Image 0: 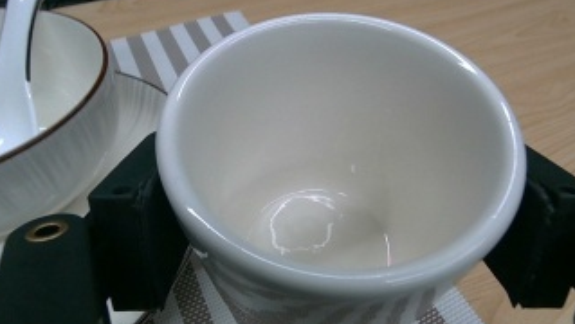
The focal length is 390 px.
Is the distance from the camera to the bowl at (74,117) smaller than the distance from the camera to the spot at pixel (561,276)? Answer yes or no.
no
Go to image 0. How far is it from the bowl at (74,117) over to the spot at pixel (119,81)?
about 89 mm
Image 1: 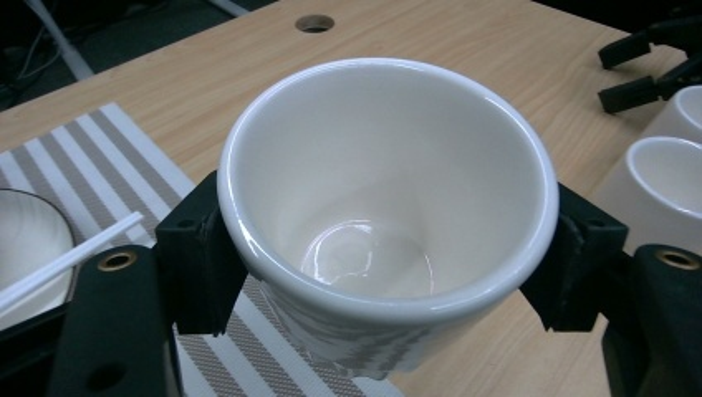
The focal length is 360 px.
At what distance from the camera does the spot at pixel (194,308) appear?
about 71 mm
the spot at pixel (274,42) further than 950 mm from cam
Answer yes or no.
no
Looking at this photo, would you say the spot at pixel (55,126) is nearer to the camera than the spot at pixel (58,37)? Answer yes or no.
yes
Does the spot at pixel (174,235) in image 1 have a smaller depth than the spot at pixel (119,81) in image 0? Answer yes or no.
yes
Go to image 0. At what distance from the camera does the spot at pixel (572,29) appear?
about 329 mm
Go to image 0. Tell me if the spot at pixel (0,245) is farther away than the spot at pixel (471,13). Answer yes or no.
no
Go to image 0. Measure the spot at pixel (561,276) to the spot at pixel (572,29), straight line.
about 351 mm
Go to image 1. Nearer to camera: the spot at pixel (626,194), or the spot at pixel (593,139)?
the spot at pixel (626,194)
